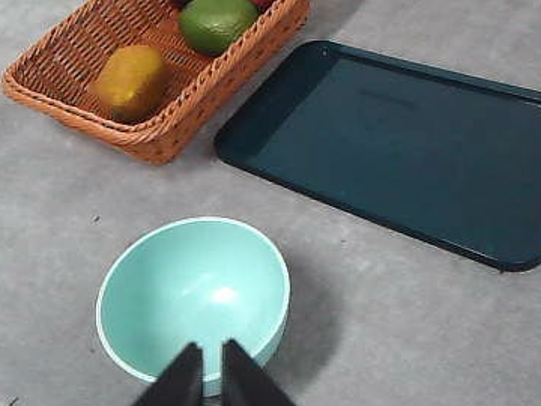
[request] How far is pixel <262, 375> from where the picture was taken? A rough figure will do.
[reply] Somewhere near 11 cm.
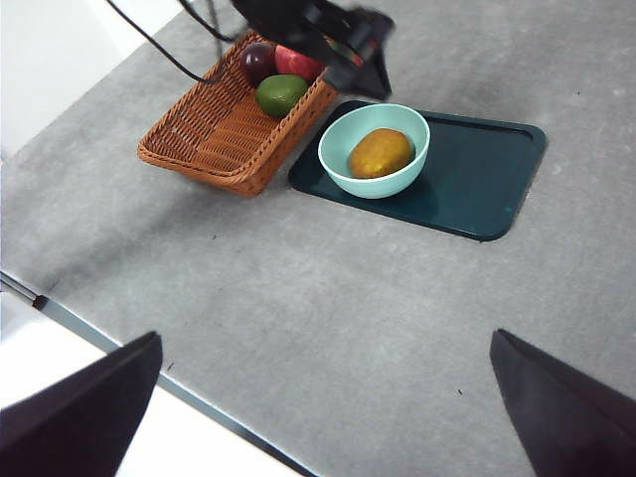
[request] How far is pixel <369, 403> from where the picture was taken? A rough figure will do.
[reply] Somewhere near 38 cm.
